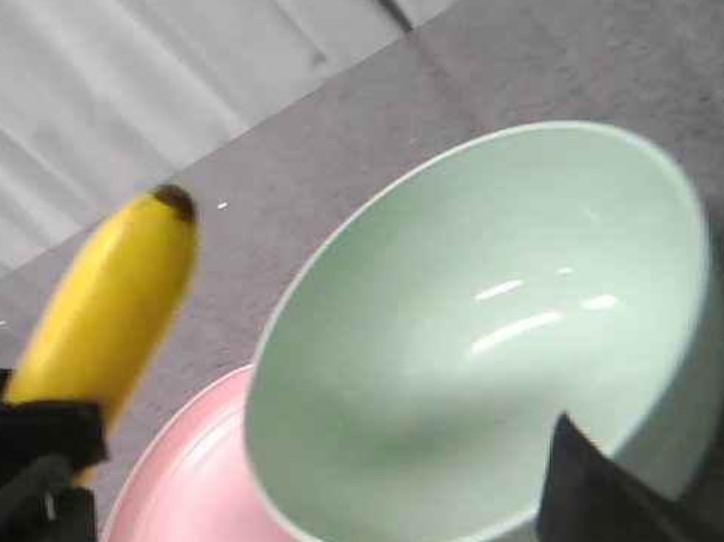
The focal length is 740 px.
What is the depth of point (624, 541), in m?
0.09
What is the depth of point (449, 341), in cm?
37.3
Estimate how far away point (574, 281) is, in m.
0.34
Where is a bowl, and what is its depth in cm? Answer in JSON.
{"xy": [527, 280], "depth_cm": 35.8}
